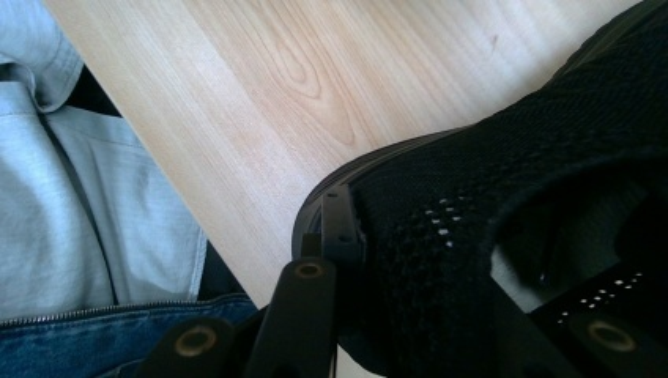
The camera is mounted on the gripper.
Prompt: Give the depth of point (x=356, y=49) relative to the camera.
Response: 21.1 centimeters

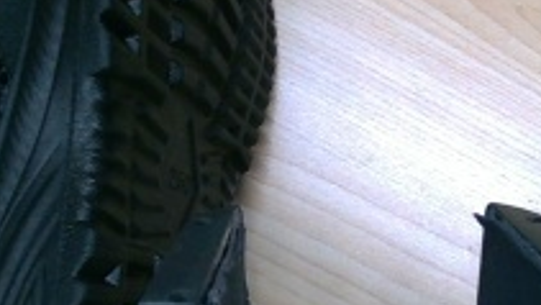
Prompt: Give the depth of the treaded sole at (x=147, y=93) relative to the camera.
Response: 14.8 centimeters

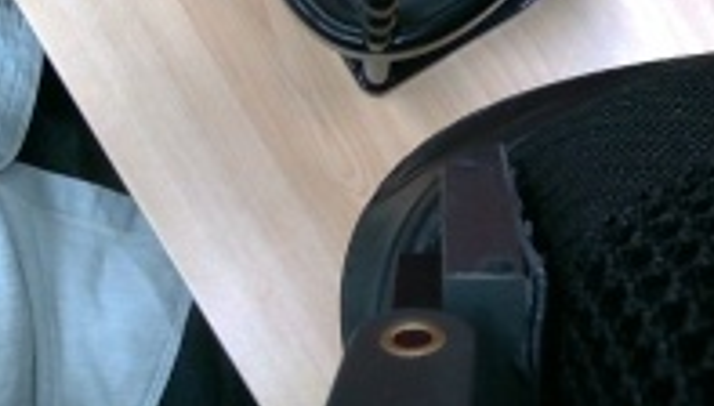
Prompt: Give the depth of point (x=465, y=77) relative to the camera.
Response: 49.0 centimeters

